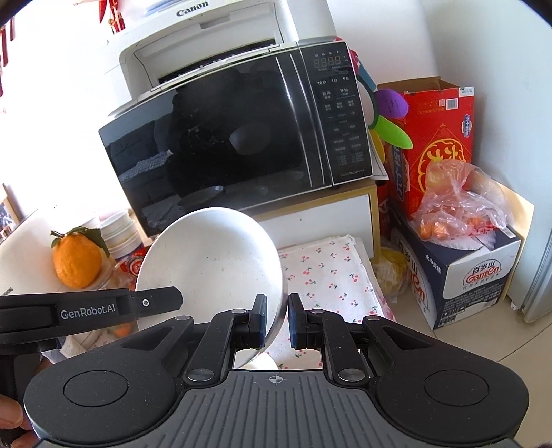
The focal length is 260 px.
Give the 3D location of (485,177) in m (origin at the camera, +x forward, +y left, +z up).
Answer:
(0.442, -0.486, 0.140)

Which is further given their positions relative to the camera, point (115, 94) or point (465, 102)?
point (465, 102)

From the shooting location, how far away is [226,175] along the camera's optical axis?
0.426m

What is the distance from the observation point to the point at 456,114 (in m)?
0.446

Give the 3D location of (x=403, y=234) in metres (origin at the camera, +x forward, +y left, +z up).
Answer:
(0.669, -0.357, 0.009)

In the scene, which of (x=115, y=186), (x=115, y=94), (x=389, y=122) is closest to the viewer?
(x=115, y=94)

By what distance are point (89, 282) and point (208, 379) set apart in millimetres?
451

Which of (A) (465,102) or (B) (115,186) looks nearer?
(A) (465,102)

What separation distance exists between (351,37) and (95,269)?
0.820m

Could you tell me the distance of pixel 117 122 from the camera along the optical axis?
1.157ft

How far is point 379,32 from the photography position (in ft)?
1.692

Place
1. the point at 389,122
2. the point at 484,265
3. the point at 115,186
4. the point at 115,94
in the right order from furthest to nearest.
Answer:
1. the point at 115,186
2. the point at 484,265
3. the point at 389,122
4. the point at 115,94

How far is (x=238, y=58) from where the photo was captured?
33.0 cm

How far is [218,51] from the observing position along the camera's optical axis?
1.211 ft

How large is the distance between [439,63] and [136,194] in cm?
88.6

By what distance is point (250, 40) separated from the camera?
0.365m

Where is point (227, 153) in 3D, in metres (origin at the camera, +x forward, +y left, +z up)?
(0.407, 0.082, 0.139)

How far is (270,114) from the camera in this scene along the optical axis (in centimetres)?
37.2

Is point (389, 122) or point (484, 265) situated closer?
point (389, 122)

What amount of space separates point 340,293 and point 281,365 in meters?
0.149

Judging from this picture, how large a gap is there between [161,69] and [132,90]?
0.279 ft

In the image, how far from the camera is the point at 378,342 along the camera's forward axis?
0.072m

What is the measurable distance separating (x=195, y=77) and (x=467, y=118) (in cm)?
60.7
